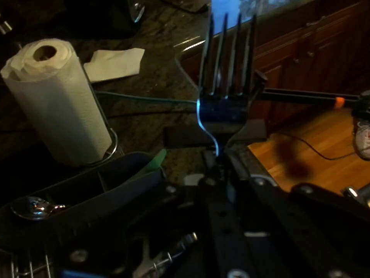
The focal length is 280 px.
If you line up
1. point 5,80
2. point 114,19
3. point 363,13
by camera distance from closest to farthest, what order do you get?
point 5,80 < point 114,19 < point 363,13

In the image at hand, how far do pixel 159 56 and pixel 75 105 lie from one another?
425 millimetres

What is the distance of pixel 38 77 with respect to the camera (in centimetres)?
45.1

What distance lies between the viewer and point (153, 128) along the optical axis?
72.4 cm

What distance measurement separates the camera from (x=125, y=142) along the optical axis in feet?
2.319

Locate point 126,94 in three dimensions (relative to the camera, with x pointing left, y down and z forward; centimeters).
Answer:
(16.6, -12.7, 79.7)

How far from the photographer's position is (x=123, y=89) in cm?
80.8

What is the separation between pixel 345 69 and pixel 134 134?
1.273 m

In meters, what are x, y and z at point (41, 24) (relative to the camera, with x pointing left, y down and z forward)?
(0.539, -0.431, 1.031)

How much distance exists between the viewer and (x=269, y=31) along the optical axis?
103.6 centimetres

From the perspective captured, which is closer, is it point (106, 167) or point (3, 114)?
point (106, 167)

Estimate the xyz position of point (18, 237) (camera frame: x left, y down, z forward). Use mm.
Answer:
(282, 167, 460)

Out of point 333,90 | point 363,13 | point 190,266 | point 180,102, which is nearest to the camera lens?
point 190,266

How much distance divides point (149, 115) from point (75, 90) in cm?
26.6

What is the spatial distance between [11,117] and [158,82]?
17.15 inches

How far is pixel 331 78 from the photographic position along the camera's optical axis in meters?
1.506

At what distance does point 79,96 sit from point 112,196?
198 mm

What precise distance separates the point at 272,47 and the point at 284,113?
1.912 feet

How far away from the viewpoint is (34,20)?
105.2 cm

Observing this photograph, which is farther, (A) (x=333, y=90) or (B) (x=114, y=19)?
(A) (x=333, y=90)

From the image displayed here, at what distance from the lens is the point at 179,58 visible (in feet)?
2.895

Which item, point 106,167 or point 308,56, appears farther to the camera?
point 308,56

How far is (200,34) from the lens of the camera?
92.5cm
